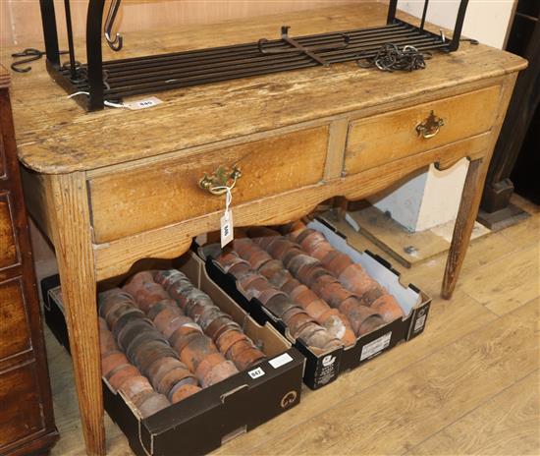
The spot at pixel (135, 175) appears at a camera distance of 6.1 ft.
The distance from the camera to the terracotta flower pot seen at (317, 337) is 7.9 ft.
The distance from the camera to the paper price tag seen at (143, 103) comes out to 6.5 ft.
In this image, the depth of the string tag seen at (227, 220) is roughly 6.6 ft.
